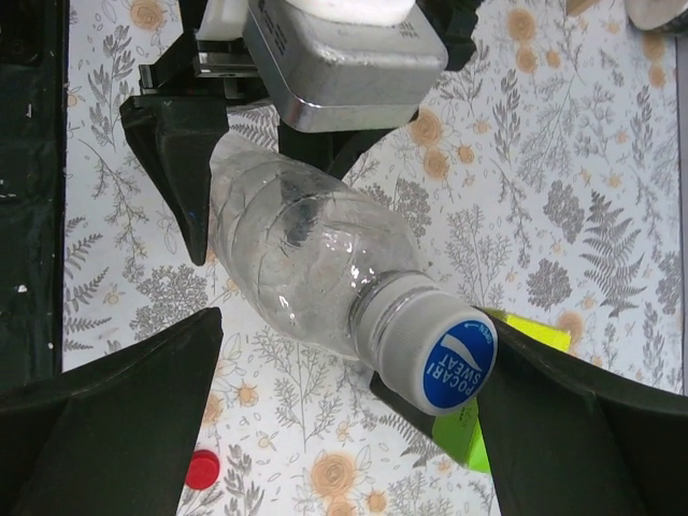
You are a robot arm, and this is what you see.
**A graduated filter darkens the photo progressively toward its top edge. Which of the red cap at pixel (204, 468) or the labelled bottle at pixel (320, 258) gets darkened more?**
The labelled bottle.

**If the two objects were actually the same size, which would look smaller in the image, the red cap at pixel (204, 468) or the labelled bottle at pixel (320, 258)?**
The red cap.

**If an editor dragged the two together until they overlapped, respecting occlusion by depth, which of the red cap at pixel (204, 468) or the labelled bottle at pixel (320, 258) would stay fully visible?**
The labelled bottle.

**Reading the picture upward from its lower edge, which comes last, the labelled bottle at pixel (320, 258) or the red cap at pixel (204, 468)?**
The labelled bottle.

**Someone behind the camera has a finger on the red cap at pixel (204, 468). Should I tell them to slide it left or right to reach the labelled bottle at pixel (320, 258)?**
Right.

